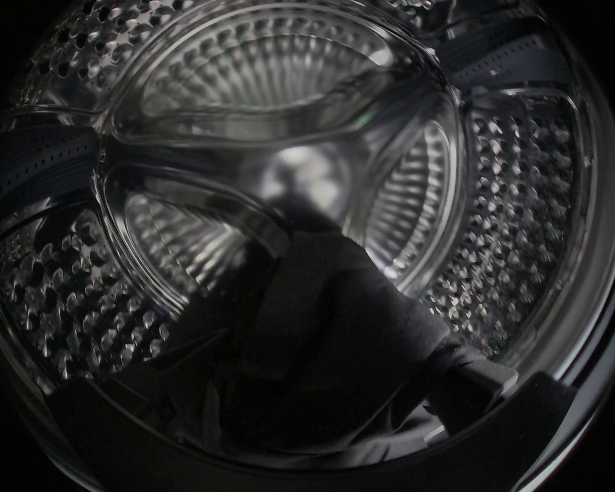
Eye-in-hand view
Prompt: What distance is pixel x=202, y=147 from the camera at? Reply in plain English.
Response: The distance from the camera to pixel x=202, y=147 is 12.2 centimetres.

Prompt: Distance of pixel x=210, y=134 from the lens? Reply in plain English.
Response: The camera is separated from pixel x=210, y=134 by 11.9 centimetres.

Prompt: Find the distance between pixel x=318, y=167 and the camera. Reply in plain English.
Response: The depth of pixel x=318, y=167 is 13.6 centimetres.

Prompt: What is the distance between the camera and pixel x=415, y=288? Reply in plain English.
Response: From the viewpoint of this photo, pixel x=415, y=288 is 23.6 centimetres away.

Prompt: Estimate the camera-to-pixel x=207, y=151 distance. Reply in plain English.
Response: The depth of pixel x=207, y=151 is 12.4 centimetres.

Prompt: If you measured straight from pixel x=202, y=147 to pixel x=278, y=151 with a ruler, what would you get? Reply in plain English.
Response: distance from pixel x=202, y=147 to pixel x=278, y=151 is roughly 7.2 centimetres

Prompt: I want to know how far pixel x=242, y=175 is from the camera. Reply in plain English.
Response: The camera is separated from pixel x=242, y=175 by 13.4 centimetres.

